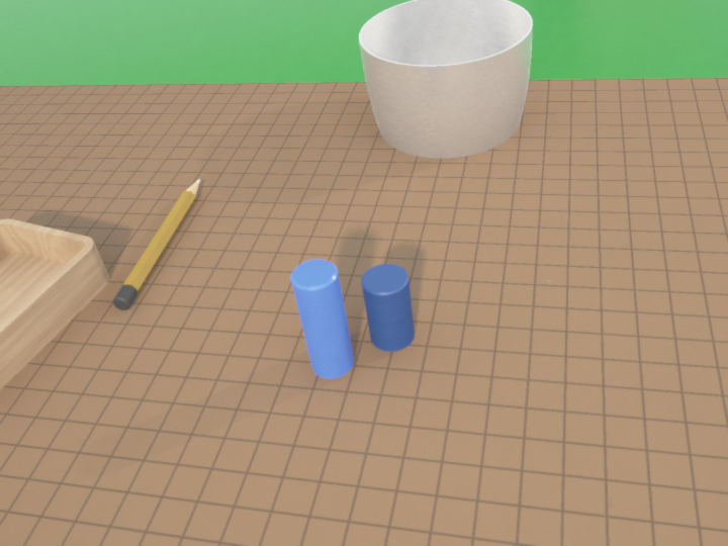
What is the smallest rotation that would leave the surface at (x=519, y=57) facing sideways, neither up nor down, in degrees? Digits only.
1

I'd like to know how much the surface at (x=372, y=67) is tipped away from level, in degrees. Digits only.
89

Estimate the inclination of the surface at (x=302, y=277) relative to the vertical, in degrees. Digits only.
90

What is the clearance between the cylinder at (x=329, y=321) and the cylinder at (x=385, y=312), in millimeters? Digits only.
12

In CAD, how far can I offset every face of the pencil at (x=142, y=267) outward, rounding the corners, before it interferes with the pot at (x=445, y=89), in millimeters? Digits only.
131

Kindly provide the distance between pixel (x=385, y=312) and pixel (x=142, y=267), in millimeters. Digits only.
165

